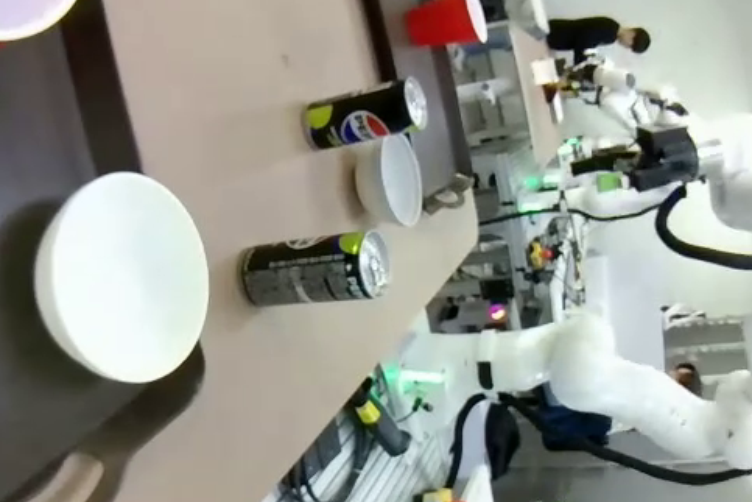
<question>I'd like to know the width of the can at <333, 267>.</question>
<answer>I'd say 47mm.</answer>
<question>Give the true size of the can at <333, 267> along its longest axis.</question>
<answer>About 117mm, I think.</answer>
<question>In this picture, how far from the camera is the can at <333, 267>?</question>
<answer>Approximately 408mm.</answer>
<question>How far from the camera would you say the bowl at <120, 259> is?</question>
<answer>Looks like 304mm.</answer>
